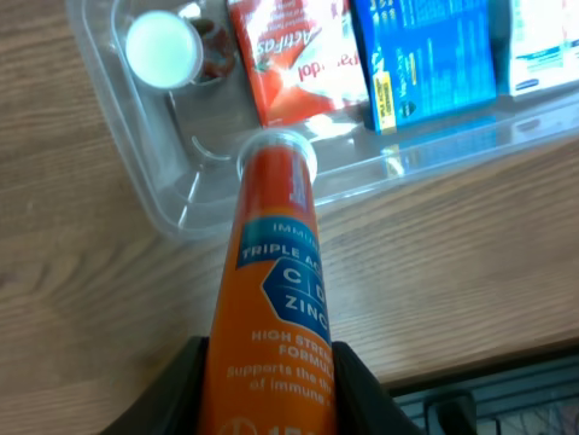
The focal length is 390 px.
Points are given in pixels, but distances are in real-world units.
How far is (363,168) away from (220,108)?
115 millimetres

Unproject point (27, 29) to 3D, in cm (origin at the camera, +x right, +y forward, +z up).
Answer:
(-17.3, 24.6, 12.4)

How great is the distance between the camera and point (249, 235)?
0.104m

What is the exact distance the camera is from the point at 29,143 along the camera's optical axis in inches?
10.67

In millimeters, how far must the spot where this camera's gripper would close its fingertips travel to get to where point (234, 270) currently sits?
22

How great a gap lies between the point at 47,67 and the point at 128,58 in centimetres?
14.2

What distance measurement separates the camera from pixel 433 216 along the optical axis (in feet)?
1.098

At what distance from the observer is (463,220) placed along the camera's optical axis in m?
0.339

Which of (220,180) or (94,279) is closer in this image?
(220,180)

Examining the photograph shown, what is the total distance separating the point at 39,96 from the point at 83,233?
4.15 inches

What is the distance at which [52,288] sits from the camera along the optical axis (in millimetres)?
313

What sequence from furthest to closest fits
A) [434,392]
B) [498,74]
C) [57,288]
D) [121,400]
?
[434,392]
[121,400]
[57,288]
[498,74]

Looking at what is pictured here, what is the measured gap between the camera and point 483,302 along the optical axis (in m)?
0.372

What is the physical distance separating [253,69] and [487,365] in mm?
359

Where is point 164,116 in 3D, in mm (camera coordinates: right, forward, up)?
(-85, 262, 69)

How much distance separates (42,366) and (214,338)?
34.5 cm

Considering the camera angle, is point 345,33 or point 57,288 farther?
point 57,288

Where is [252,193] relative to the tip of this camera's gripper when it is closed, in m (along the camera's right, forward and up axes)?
(-0.005, 0.026, 0.041)

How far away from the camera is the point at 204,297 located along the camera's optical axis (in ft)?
1.094

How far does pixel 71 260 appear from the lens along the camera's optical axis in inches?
12.06

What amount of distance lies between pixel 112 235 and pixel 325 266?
0.176 metres

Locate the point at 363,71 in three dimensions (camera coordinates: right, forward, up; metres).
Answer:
(0.047, 0.252, 0.092)

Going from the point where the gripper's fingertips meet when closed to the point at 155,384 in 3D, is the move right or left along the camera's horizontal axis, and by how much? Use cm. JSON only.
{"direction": "left", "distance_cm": 1.7}

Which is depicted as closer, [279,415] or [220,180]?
[279,415]

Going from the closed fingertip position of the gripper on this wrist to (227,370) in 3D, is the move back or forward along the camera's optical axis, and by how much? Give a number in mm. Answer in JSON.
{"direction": "back", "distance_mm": 22}

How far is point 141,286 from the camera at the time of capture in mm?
322

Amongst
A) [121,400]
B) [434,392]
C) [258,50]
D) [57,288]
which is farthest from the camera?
[434,392]
